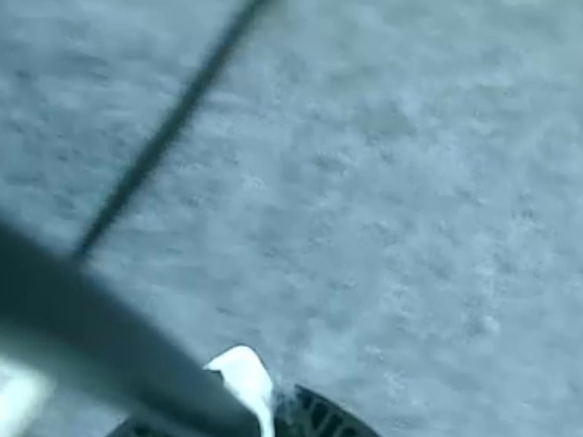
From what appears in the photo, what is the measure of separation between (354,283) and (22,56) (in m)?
0.118

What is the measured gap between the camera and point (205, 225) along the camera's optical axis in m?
0.208

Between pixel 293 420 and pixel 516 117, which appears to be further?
pixel 516 117

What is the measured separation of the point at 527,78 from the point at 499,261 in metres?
0.054

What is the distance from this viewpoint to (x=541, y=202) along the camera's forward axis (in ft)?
0.673

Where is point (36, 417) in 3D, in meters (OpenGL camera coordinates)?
(-0.076, -0.059, -0.207)

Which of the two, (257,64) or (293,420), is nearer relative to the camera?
(293,420)

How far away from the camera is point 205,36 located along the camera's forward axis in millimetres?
212

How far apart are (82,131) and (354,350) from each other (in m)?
0.103

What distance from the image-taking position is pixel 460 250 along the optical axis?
0.671 feet

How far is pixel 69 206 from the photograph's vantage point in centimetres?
21.0

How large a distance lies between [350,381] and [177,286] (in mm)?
58

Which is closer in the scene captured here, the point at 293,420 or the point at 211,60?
the point at 293,420

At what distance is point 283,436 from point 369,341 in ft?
0.294

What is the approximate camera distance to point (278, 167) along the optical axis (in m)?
0.208

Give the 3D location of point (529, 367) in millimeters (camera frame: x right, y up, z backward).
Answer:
(69, -44, -203)

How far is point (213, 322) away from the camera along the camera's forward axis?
207 millimetres

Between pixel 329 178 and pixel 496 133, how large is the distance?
50 mm

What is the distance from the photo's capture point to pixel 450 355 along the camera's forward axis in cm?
20.3

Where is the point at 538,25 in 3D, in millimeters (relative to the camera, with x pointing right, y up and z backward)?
(72, 56, -209)

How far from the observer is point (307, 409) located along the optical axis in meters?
0.122
